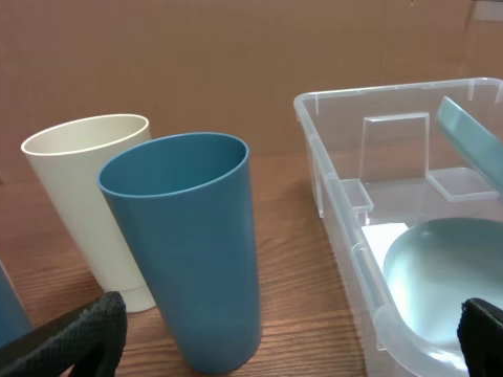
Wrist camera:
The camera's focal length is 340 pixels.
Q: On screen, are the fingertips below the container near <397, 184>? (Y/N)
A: Y
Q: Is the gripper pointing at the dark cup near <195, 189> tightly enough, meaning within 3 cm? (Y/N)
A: N
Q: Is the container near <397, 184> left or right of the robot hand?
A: right
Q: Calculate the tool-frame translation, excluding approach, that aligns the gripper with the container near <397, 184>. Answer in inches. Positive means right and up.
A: [5.7, -5.4]
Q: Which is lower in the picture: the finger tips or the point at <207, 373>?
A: the point at <207, 373>
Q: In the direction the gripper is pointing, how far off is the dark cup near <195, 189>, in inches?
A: 3.3
